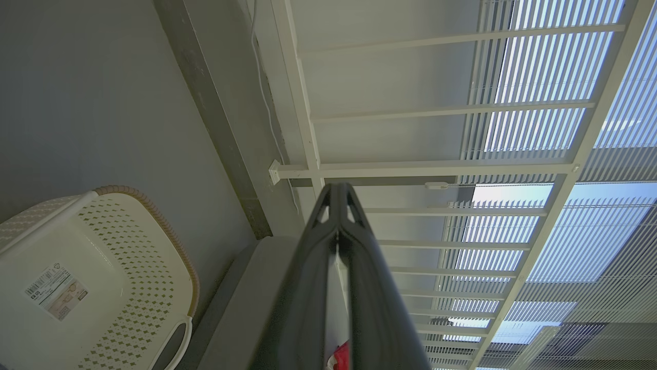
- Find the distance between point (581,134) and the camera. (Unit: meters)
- 0.679 m
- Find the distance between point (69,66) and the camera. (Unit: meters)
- 0.374 m
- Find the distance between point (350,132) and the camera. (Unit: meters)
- 1.055 m
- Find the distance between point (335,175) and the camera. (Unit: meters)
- 0.892 m
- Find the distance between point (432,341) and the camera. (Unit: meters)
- 1.736 m
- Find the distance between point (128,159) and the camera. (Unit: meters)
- 0.474 m
